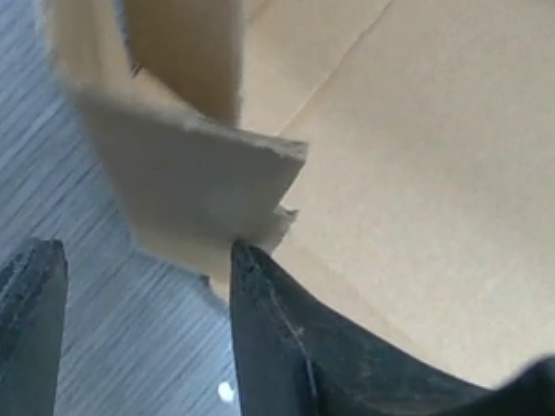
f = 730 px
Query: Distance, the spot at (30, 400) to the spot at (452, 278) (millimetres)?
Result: I get 143 millimeters.
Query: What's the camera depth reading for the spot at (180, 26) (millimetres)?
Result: That's 103 millimeters.
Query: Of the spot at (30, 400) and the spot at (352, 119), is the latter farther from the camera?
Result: yes
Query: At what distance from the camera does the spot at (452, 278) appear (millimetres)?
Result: The camera is 220 millimeters from the spot at (452, 278).
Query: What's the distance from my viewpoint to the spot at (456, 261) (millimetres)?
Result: Looks like 221 millimeters.
